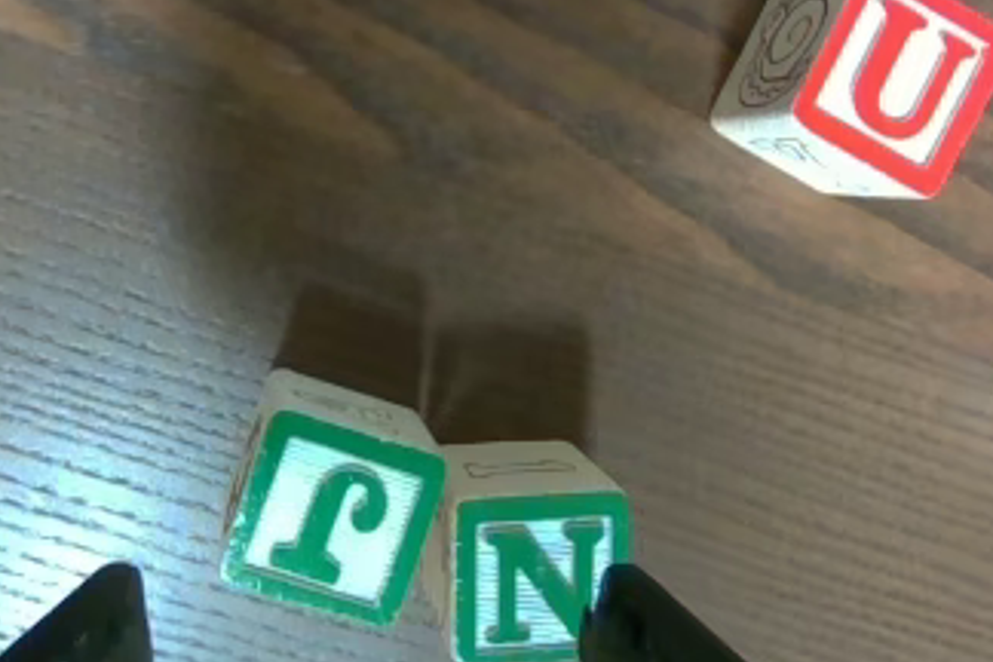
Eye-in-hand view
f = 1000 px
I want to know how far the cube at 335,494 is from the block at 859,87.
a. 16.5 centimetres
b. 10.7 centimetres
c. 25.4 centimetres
b
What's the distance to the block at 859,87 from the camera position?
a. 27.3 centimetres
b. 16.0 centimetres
b
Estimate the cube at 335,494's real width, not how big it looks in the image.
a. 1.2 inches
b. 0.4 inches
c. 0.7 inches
a
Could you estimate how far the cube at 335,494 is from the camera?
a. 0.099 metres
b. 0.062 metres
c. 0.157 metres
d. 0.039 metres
c
